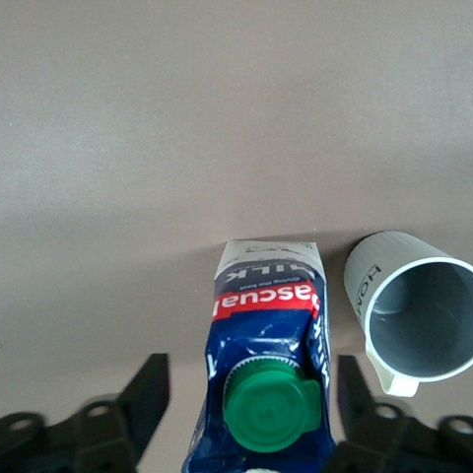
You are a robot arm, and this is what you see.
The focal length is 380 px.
**Question:** What's the horizontal offset of the milk located at (268, 355) from the tool tip in this view in cm?
**Answer:** right: 0.8

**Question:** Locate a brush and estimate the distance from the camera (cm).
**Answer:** not found

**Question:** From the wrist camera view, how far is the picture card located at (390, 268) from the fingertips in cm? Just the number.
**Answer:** not in view

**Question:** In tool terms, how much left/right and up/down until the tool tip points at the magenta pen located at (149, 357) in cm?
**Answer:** can't see any magenta pen

